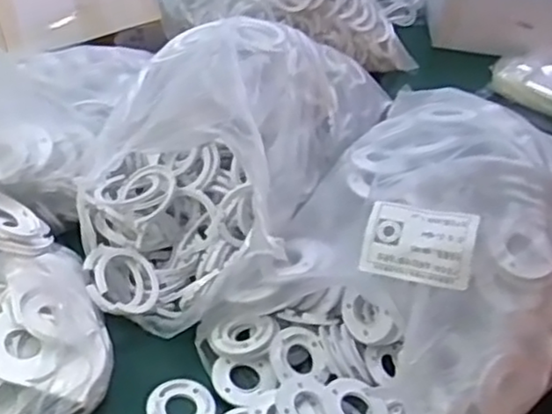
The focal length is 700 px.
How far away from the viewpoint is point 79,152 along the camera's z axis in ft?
1.825

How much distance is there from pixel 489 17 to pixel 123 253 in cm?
60.3

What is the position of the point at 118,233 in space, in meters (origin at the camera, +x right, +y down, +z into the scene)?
(-0.122, 0.020, 0.532)

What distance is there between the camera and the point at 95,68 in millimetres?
663

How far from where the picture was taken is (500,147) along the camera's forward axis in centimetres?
51.1

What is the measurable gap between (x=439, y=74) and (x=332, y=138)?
1.212 ft

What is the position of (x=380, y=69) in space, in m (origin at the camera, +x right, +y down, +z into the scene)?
(0.127, -0.169, 0.860)

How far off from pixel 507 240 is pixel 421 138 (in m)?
0.116

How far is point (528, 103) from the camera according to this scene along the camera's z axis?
83.1 cm

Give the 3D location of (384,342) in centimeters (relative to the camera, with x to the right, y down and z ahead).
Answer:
(7.4, 9.2, 49.6)

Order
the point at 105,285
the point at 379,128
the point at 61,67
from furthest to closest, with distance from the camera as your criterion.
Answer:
the point at 61,67 > the point at 379,128 > the point at 105,285

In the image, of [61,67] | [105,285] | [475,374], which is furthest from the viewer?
[61,67]

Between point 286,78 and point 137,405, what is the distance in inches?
10.40

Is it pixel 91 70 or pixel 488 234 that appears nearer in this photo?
pixel 488 234

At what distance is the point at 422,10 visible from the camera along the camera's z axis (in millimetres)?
1030

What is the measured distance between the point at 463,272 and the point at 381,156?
126 mm

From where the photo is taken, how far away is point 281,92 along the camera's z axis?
533 millimetres

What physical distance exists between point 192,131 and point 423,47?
1.854 ft

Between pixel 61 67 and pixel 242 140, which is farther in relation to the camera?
pixel 61 67

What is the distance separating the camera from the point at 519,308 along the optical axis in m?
0.456

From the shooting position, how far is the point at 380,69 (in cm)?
86.0

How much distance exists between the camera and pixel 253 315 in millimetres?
513
